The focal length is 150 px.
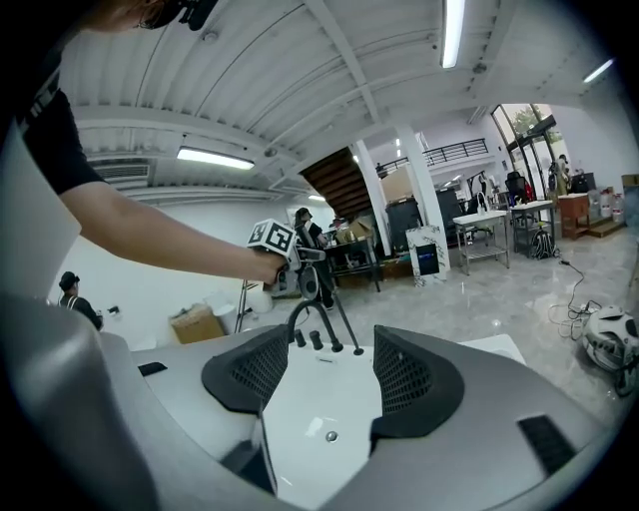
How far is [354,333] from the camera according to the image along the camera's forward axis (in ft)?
5.06

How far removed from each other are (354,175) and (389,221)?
1.65 meters

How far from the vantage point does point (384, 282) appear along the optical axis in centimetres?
258.3

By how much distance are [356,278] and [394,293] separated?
3.026 ft

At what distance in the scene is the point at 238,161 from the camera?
6.108 feet

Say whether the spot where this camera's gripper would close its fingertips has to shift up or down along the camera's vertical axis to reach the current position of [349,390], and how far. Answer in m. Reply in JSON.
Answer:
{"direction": "down", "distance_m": 0.394}

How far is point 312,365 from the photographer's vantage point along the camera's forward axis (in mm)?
567

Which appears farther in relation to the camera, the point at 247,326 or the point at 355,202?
the point at 355,202

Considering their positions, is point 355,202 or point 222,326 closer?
point 222,326

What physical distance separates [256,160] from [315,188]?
5.661ft

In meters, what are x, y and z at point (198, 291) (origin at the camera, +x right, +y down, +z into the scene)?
(-2.419, 0.627, 2.287)

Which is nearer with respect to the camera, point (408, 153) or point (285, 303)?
point (408, 153)

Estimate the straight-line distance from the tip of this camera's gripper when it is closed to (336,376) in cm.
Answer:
54.5

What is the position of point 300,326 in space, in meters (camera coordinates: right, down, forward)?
(-0.383, 0.960, 1.989)

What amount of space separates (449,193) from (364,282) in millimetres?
2278

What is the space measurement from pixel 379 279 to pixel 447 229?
5.094 ft

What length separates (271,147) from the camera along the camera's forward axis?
2117 mm

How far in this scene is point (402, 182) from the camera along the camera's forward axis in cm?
338.1

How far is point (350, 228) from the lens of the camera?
2732mm

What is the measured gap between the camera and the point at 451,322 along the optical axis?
1.14 meters

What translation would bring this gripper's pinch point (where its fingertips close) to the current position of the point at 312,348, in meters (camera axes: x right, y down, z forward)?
(-0.068, 0.388, 0.563)

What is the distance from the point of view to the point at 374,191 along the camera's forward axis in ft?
9.30

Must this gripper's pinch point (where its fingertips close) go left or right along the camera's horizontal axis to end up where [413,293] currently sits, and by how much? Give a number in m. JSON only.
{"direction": "right", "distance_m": 1.213}

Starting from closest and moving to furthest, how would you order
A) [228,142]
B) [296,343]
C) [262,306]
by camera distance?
[296,343] → [228,142] → [262,306]

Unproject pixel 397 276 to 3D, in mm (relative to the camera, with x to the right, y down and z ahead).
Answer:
(1278, 335, 2580)

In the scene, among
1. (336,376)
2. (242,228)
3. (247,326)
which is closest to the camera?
(336,376)

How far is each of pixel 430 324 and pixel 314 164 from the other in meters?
3.69
